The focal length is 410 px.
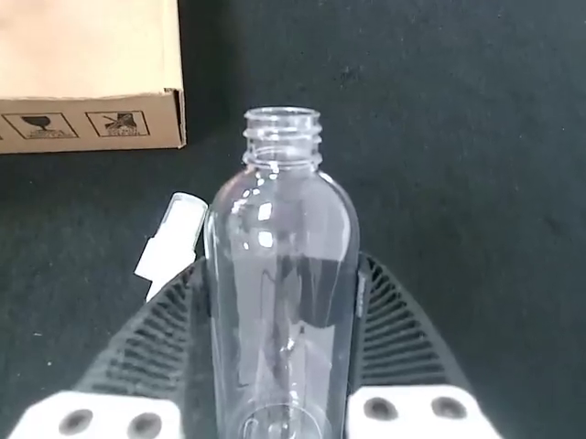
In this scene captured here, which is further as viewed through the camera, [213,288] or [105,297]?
[105,297]

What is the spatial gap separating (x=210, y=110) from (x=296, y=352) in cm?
13.9

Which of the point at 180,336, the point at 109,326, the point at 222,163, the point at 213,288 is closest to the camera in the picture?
the point at 180,336

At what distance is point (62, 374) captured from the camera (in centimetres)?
17.8

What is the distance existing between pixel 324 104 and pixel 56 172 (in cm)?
14.2

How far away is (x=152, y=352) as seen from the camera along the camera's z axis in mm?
109

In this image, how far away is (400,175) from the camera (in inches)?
9.03

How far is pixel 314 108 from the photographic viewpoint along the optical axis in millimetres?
231

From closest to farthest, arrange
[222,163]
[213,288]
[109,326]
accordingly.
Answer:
[213,288] → [109,326] → [222,163]

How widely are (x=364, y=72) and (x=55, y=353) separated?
213 millimetres

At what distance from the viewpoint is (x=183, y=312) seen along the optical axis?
0.12 meters

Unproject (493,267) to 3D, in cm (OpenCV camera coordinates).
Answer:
(11.0, 2.9, 22.5)

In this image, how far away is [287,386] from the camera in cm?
13.9

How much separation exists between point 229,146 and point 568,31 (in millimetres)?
238

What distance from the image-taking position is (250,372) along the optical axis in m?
0.14

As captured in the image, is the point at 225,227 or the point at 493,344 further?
the point at 493,344

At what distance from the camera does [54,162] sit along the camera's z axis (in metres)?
0.20

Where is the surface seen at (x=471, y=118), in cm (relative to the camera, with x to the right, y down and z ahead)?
(10.7, -5.6, 24.4)

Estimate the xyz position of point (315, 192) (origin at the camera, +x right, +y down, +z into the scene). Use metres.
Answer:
(0.009, -0.007, 0.132)

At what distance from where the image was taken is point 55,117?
0.561 ft

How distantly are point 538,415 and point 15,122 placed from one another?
0.915 feet

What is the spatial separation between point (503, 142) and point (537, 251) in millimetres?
65
